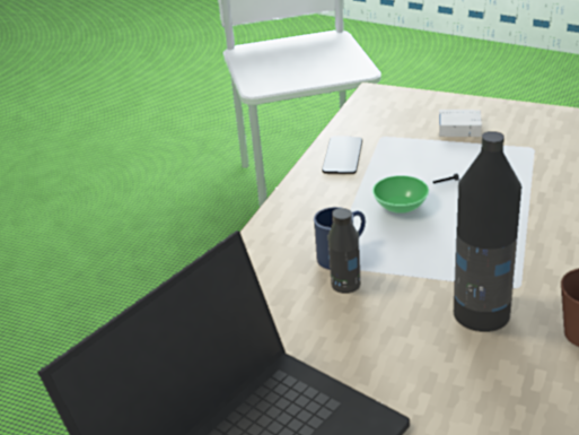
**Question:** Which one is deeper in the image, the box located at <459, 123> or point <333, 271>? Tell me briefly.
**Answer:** I think the box located at <459, 123>.

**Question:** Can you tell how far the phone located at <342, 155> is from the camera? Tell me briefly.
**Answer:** It's roughly 5.5 feet from the lens.

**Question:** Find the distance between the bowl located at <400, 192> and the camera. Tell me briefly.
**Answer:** I'd estimate 5.1 feet.

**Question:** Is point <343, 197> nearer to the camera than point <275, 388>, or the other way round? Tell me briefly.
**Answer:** It looks like point <275, 388> is nearer.

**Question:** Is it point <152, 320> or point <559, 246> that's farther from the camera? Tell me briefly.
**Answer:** Probably point <559, 246>.

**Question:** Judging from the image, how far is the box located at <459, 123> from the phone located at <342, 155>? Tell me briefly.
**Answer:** I'd say 0.9 feet.

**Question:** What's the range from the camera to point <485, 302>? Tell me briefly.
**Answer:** The camera is 3.9 feet from point <485, 302>.

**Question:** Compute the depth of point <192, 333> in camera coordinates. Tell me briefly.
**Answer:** About 3.6 feet from the camera.

